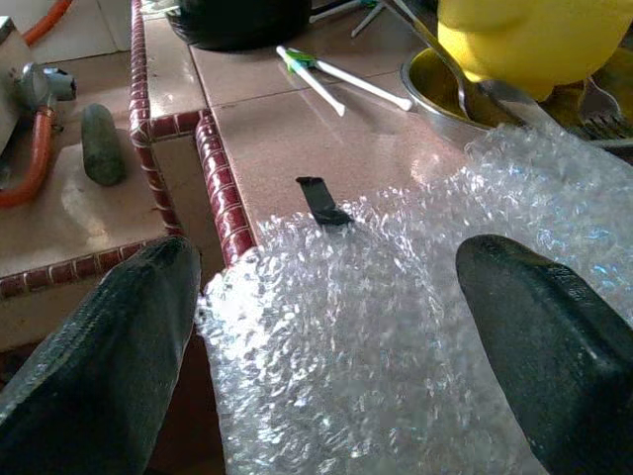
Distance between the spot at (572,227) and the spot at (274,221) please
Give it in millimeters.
About 127 millimeters, straight-line.

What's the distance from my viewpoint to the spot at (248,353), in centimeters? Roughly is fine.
Somewhere near 13 centimeters.

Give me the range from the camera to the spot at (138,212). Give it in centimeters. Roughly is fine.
It's 39 centimeters away.

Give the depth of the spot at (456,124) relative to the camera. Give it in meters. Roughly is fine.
The depth is 0.22 meters.

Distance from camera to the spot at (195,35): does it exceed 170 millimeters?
yep

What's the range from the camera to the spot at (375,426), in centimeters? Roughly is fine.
It's 11 centimeters away.

